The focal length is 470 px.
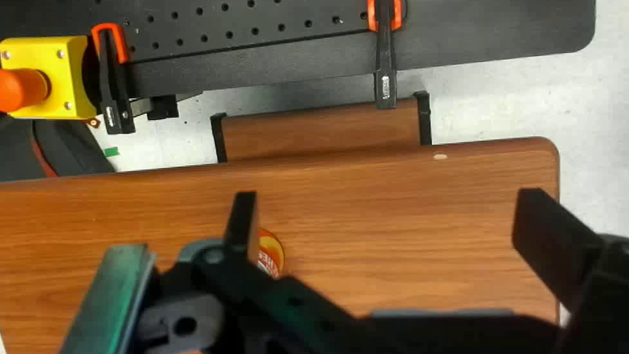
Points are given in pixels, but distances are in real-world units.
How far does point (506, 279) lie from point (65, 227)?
441 millimetres

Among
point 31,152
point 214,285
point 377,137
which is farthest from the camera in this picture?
point 31,152

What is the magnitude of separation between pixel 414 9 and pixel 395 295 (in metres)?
0.27

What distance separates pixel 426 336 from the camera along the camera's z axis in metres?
0.09

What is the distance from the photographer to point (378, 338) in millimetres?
80

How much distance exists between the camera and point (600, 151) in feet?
3.84

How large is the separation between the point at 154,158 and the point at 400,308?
105.5cm

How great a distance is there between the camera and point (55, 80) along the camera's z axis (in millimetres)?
438

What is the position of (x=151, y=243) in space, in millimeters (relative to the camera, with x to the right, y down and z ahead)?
(-166, 67, 481)

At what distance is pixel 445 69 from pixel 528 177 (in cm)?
80.6

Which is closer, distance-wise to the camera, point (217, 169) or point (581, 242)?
point (581, 242)

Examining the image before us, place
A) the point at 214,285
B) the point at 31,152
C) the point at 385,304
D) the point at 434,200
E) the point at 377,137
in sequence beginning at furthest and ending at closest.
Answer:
1. the point at 31,152
2. the point at 377,137
3. the point at 385,304
4. the point at 434,200
5. the point at 214,285

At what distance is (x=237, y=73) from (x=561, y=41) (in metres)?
0.30

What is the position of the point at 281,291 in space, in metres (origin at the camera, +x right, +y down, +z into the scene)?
(-0.007, 0.023, 0.094)

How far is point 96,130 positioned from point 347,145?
74.4 cm

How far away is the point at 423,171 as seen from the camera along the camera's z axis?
1.376ft

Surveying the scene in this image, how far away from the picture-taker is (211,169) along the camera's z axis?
454 millimetres

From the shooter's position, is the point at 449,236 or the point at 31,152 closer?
the point at 449,236

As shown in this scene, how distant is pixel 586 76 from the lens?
1.12m

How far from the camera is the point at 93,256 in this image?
0.50 metres

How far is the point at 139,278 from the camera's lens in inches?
4.05

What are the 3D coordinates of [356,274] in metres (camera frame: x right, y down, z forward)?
(0.041, 0.093, 0.459)

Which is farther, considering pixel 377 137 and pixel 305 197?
pixel 377 137
